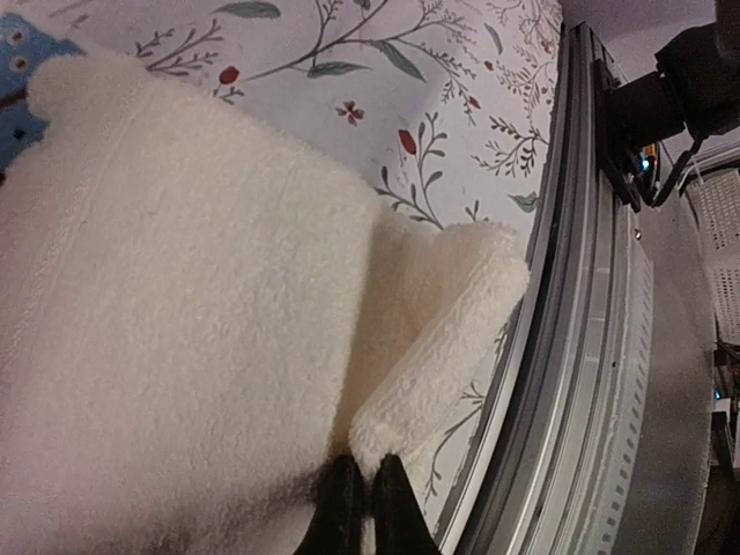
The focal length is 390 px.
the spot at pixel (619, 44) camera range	16 inches
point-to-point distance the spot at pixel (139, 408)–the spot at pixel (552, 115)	11 inches
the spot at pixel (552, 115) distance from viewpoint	9 inches
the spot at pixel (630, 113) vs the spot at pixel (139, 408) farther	the spot at pixel (630, 113)
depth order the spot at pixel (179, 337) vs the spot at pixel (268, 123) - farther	the spot at pixel (268, 123)
